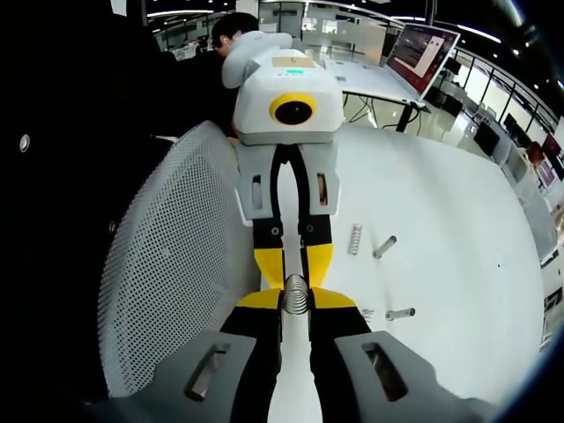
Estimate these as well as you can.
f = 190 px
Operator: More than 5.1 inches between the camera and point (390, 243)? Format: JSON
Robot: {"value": true}
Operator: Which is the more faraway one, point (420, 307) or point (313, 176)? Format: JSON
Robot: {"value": "point (420, 307)"}
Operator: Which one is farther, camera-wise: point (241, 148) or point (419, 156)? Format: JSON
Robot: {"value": "point (419, 156)"}
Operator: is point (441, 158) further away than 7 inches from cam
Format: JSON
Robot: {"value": true}
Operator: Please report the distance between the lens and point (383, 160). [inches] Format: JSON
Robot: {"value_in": 16.2}
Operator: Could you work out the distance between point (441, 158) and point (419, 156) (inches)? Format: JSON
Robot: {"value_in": 5.1}
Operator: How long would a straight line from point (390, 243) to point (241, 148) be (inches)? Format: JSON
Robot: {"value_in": 8.7}
